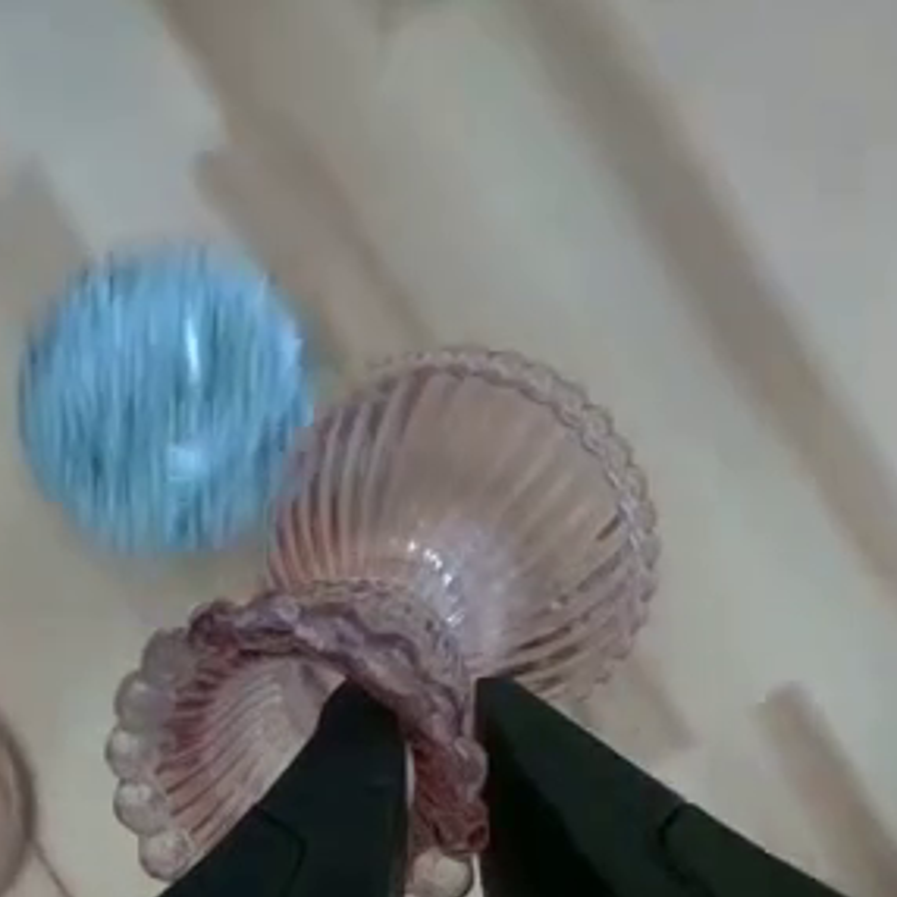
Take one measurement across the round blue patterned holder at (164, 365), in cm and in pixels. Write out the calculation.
Actual size ≈ 6.1 cm
Edges: (23, 401), (312, 401)
Apparent size = 312 − 23 = 289 px
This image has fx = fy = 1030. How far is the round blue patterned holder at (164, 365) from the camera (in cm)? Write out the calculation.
Depth = focal length × actual size ÷ apparent size = 1030 × 6.1 ÷ 289 = 21.7 cm
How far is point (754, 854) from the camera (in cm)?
6.9
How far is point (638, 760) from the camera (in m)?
0.25
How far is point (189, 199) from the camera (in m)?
0.25
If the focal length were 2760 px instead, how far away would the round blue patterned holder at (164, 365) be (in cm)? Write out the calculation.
Depth = focal length × actual size ÷ apparent size = 2760 × 6.1 ÷ 289 = 58.3 cm
